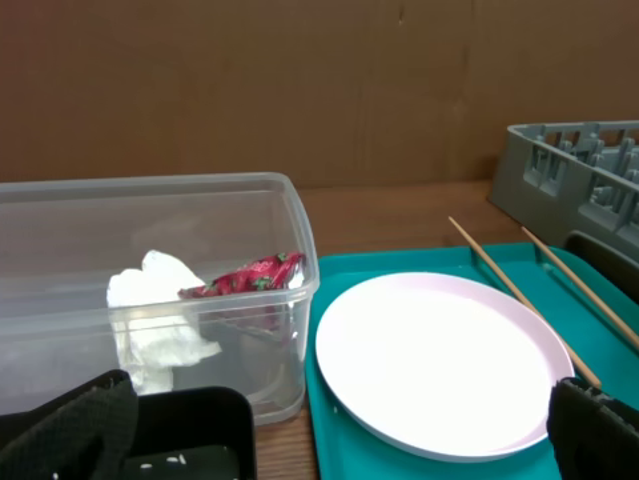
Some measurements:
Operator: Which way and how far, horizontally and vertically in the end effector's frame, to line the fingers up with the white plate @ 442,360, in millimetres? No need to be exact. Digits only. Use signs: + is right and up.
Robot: 75, -156
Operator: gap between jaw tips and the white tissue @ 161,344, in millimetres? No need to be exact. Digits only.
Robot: 177
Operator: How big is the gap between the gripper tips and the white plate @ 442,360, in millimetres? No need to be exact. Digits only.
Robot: 255
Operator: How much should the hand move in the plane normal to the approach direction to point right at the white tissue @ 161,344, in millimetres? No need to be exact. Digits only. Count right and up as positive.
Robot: -101, -84
